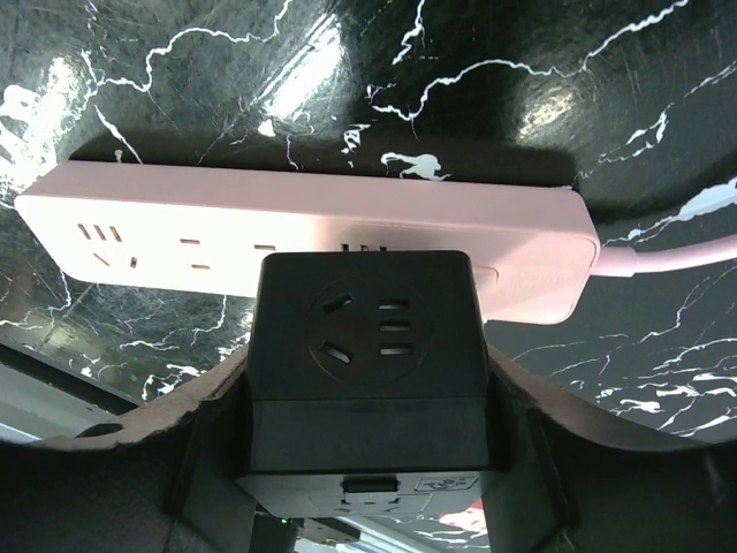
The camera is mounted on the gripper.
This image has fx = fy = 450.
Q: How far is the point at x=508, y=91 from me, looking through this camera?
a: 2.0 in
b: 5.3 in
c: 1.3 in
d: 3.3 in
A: b
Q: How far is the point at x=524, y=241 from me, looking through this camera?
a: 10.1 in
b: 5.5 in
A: b
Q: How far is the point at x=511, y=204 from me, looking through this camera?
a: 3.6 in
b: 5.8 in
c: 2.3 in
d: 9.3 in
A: b
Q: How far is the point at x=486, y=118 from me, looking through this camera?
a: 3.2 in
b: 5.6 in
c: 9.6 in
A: b
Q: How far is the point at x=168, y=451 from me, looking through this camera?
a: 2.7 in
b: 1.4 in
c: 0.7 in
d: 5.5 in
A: a
